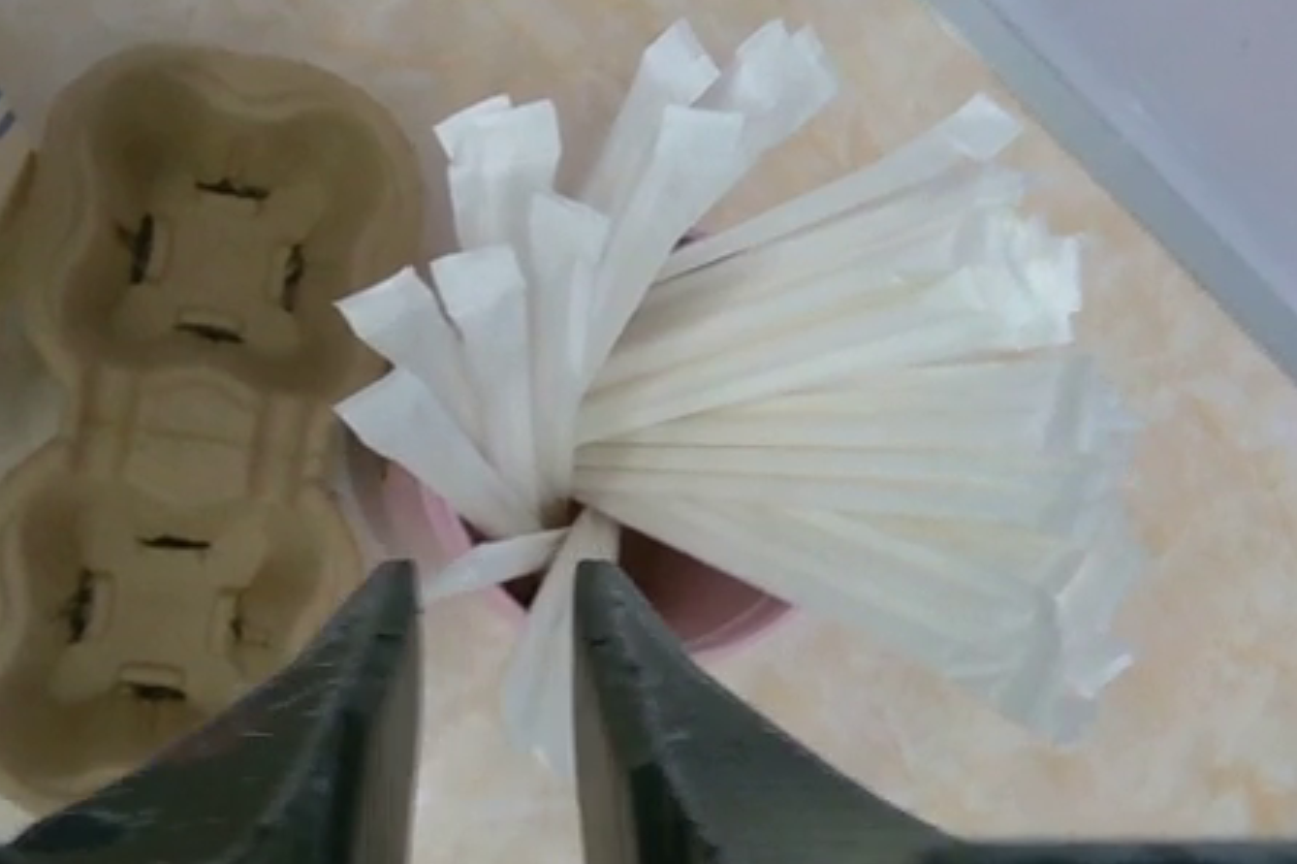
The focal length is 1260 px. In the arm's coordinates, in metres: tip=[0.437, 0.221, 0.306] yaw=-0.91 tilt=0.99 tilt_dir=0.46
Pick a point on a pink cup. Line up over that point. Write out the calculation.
Pink cup: pixel (713, 609)
Where the gripper would land: (285, 549)
Offset right in the image ≈ 0.093 m
Offset up in the image ≈ -0.013 m
Image right, in the arm's axes = (cos(yaw), sin(yaw)) = (cos(-0.91), sin(-0.91)) = (0.614, -0.790)
Image up, in the arm's axes = (-sin(yaw), cos(yaw)) = (0.790, 0.614)
Move = offset right × image right + offset up × image up = 0.093 × (0.614, -0.790) + (-0.013) × (0.790, 0.614) = (0.047, -0.081) m
Goal = tip + move = (0.437, 0.221) + (0.047, -0.081) = (0.484, 0.140) m
Distance to move = √(0.047² + (-0.081)²) = 0.094 m
Lined up already (within 0.02 m)? 0.094 ≥ 0.02, so no
